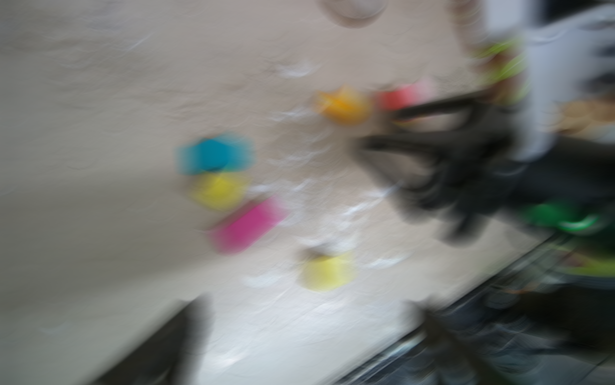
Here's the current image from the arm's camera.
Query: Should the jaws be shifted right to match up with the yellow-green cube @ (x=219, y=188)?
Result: Nope.
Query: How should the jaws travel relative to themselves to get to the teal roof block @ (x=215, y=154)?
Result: 9.2 centimetres to the left / 1.8 centimetres up / 15.4 centimetres forward.
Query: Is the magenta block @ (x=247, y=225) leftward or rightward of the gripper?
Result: Left.
